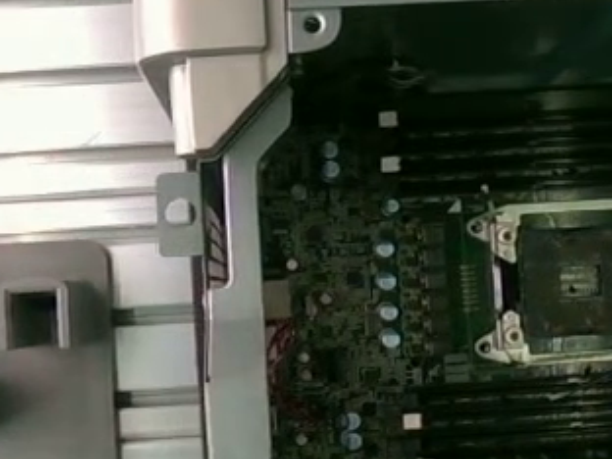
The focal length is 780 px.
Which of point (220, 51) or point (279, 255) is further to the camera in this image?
point (279, 255)

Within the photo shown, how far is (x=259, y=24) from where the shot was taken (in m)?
0.214

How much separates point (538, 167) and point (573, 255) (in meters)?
0.044

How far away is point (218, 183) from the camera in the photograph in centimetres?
22.7

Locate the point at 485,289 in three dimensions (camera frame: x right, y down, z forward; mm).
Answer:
(83, 28, 363)

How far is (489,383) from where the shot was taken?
1.175ft

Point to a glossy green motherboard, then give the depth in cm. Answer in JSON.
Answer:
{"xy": [438, 279], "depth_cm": 35.6}

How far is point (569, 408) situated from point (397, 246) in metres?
0.110

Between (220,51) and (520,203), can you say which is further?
(520,203)

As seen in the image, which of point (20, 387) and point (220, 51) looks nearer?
point (220, 51)

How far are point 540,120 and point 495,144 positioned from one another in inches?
0.96

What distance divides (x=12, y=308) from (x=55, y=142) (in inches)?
3.52

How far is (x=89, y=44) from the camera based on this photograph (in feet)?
1.256

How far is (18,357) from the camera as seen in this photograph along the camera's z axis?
1.200ft

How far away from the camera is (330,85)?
34.1 centimetres

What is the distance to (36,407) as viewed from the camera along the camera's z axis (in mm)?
364

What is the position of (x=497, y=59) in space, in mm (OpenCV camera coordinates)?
(75, -67, 313)

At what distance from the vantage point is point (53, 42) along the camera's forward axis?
382 millimetres
